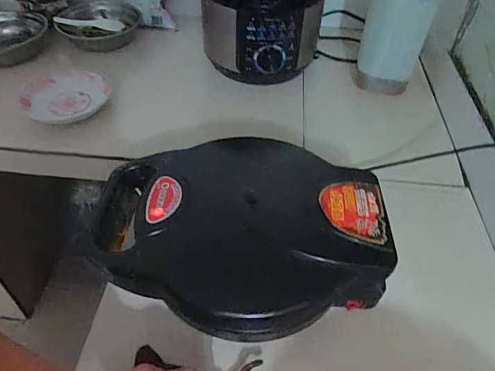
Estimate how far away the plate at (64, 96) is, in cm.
84.7
